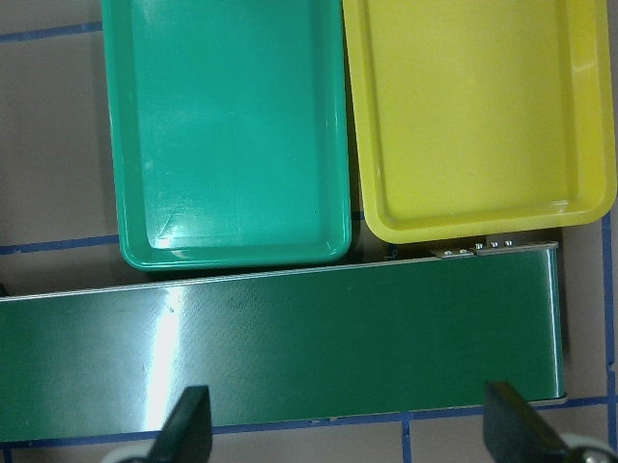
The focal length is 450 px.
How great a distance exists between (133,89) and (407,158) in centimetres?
31.1

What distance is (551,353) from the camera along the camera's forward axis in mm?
440

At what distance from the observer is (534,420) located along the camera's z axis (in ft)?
0.386

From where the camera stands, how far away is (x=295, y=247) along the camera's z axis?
1.646 feet

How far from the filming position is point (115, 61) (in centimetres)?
48.0

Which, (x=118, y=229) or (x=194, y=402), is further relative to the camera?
(x=118, y=229)

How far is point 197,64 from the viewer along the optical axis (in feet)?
1.615

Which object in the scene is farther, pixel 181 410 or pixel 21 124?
pixel 21 124

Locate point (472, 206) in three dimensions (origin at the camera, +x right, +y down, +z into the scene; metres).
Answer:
(0.179, -0.027, 0.498)

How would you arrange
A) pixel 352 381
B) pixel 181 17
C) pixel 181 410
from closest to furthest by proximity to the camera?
pixel 181 410
pixel 352 381
pixel 181 17

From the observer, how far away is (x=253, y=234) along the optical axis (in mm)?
508

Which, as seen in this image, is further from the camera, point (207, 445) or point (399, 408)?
point (399, 408)

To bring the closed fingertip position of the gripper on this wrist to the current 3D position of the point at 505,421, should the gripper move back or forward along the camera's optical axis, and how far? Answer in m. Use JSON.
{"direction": "back", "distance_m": 0.031}

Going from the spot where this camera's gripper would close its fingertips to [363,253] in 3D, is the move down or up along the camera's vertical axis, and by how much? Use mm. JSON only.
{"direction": "up", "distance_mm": 33}

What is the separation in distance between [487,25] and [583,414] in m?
0.454

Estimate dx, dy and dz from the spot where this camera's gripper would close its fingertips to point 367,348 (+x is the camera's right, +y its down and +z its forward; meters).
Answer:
(0.044, 0.058, 0.285)

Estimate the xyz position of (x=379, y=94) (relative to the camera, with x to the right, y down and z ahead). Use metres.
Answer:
(0.074, -0.150, 0.490)

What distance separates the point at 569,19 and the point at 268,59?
1.059 ft

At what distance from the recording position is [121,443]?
534 mm

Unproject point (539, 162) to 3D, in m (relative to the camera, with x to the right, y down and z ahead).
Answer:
(0.250, -0.076, 0.492)

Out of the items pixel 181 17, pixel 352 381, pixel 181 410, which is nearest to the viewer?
pixel 181 410

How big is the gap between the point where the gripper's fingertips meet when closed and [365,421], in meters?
0.402

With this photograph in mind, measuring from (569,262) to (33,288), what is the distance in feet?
2.017

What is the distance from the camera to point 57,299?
17.68 inches

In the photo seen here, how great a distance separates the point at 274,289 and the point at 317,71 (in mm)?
240

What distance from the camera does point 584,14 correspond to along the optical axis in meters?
0.463

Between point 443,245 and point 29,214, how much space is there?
47.4 cm
